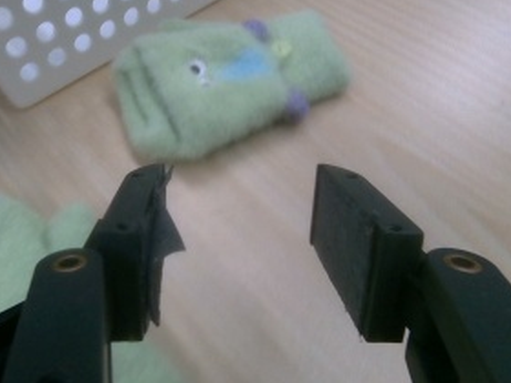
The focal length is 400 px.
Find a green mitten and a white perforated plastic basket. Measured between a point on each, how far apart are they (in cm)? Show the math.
Green mitten: pixel (214, 79), depth ≈ 18.5 cm
White perforated plastic basket: pixel (44, 8), depth ≈ 17.3 cm
Gap across the image ≈ 8.0 cm
Depth gap = 18.5 - 17.3 = 1.2 cm
Distance = √(gap across the image² + depth gap²) = √(8.0² + 1.2²) = 8.1 cm
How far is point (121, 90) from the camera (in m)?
0.194
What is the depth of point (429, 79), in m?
0.211
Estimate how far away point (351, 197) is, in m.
0.081
